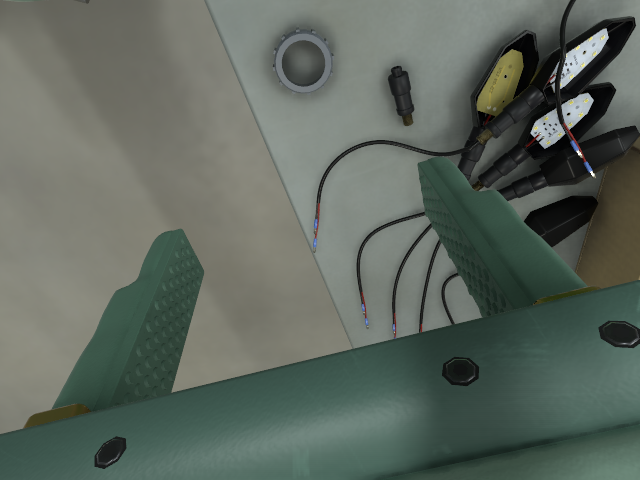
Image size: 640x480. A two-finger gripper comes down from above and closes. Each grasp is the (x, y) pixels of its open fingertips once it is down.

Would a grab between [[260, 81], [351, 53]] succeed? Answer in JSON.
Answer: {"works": true}

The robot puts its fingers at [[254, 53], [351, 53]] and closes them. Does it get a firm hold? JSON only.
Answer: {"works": true}

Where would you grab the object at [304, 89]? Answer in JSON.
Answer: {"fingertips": [[262, 66], [344, 54]]}

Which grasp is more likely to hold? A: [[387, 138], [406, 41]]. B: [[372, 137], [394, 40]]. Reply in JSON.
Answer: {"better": "A", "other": "slips"}

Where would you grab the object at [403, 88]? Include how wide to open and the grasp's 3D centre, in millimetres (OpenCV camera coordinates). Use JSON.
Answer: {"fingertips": [[379, 102], [421, 89]], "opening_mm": 41, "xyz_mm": [76, -136, 412]}

